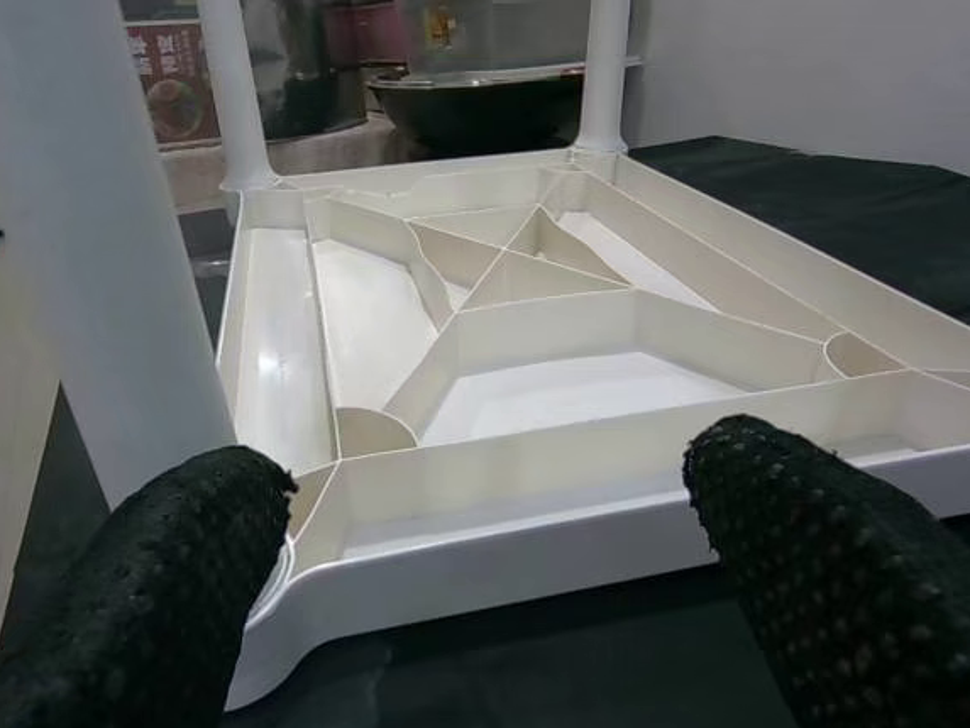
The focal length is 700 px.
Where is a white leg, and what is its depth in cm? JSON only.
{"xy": [41, 77], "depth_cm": 12.6}
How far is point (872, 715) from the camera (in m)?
0.065
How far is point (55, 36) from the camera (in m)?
0.125
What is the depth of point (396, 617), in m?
0.201
